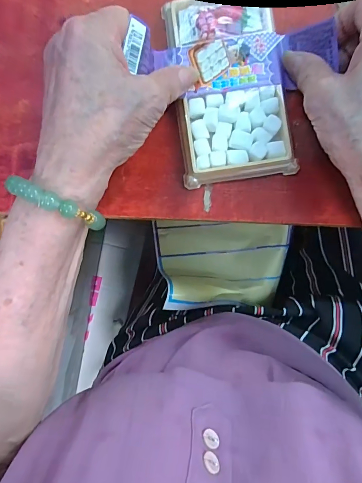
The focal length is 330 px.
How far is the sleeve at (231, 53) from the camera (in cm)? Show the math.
Edge pixels: (124, 54), (339, 57)
Real span ≈ 14.5 cm
Apparent span = √((339 − 124)² + (57 − 54)²) = 215 px
Depth = focal length × real span ÷ apparent span = 330 × 14.5 ÷ 215 = 22.3 cm
